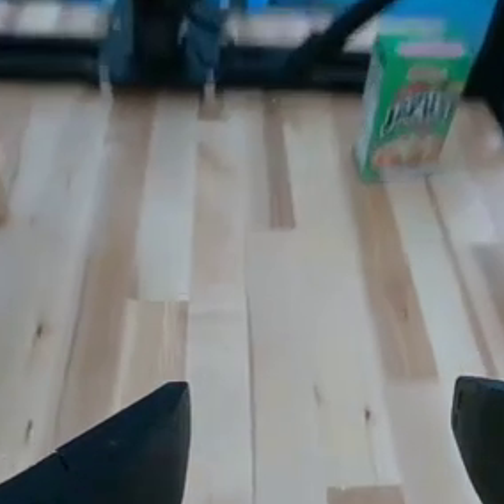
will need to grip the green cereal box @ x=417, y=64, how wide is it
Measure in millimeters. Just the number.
78
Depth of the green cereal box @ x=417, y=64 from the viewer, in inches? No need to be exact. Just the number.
18
